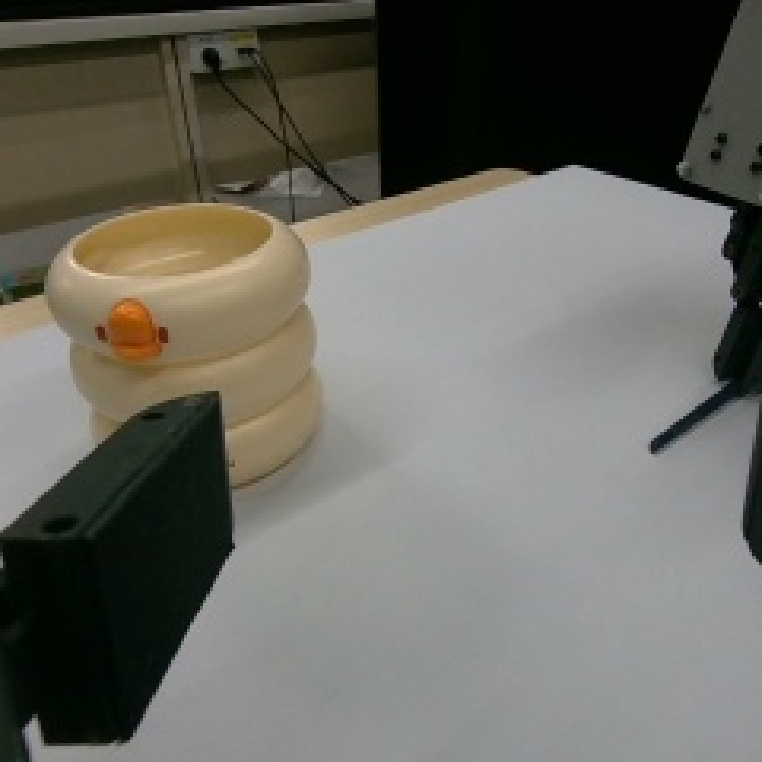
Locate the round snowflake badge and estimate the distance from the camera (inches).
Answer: Not in this picture
Tell me the width of the orange duck-like badge in the real world. Round it.
Answer: Roughly 1 inch
